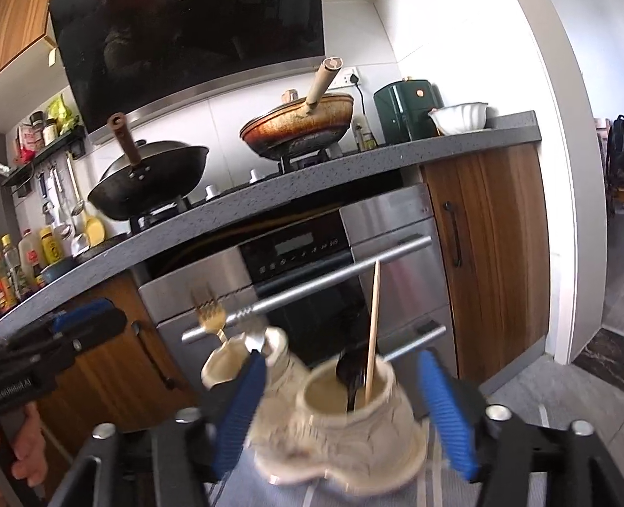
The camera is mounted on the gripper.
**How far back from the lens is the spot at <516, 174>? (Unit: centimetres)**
64.9 centimetres

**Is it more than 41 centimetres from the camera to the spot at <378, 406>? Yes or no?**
no

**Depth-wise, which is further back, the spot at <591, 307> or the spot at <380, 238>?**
the spot at <591, 307>

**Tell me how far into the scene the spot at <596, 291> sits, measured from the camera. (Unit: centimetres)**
70.0 centimetres

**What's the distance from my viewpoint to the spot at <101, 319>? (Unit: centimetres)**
15.3 centimetres

